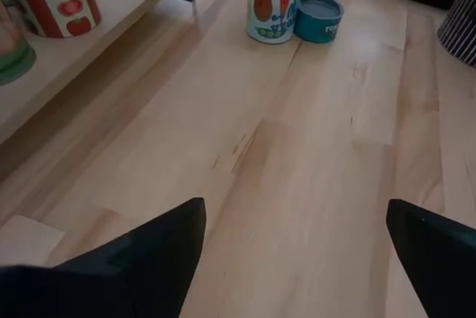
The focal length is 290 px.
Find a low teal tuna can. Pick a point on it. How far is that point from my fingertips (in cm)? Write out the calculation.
Where the fingertips would meet: at (302, 214), depth ≈ 11.0 cm
Low teal tuna can: at (324, 23), depth ≈ 37.0 cm
Ahead = object depth − fingertip depth = 37.0 − 11.0 = 26.0 cm
Right of the fingertips ≈ 5.2 cm
Down from the fingertips ≈ -19.9 cm
Distance = √(ahead² + right² + down²) = √(26.0² + 5.2² + (-19.9)²) = 33.2 cm
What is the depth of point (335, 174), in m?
0.27
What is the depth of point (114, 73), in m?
0.31
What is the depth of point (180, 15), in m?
0.38
